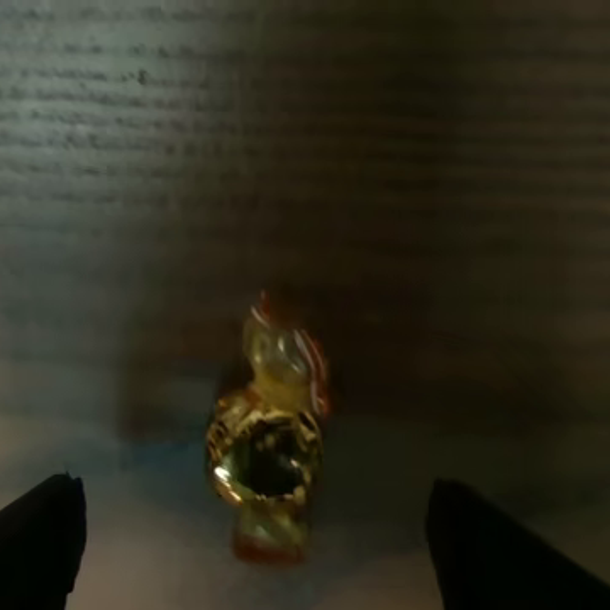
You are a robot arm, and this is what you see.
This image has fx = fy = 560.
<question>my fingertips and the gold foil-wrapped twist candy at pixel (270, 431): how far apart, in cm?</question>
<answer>About 1.1 cm.</answer>
